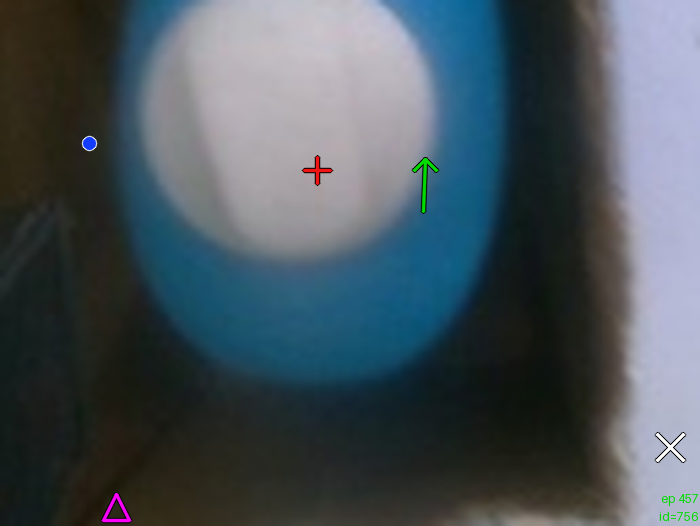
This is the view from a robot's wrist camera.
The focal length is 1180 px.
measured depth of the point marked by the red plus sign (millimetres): 127
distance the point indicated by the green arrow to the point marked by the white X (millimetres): 220
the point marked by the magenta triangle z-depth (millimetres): 208
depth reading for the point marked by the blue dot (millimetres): 230
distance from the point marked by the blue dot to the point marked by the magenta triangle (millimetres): 69
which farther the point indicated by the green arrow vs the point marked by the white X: point marked by the white X
